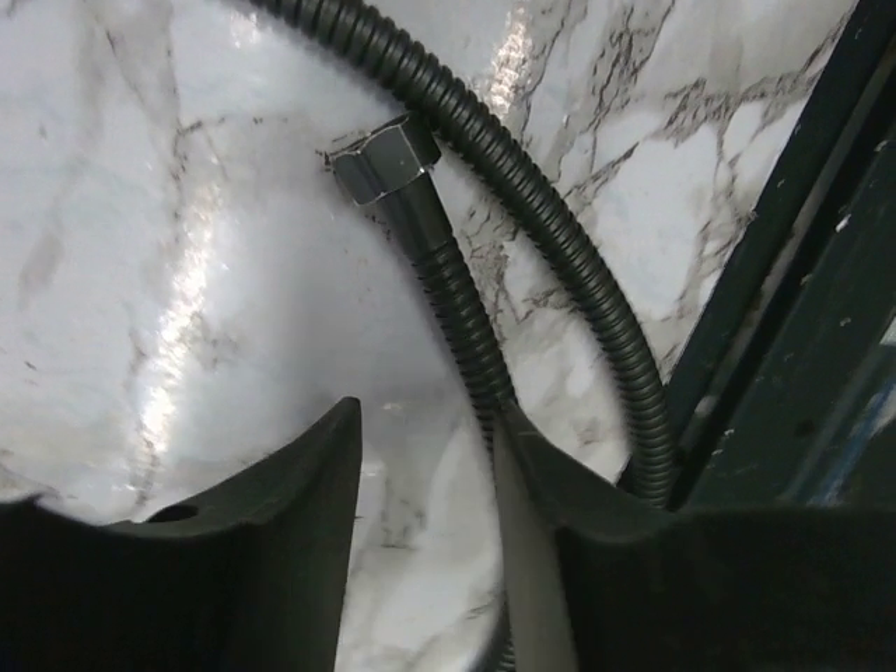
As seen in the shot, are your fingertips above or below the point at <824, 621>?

Above.

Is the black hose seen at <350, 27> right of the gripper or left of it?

Left.

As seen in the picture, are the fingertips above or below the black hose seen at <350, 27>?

Below.

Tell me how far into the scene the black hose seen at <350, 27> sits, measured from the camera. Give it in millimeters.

Around 121 millimeters.

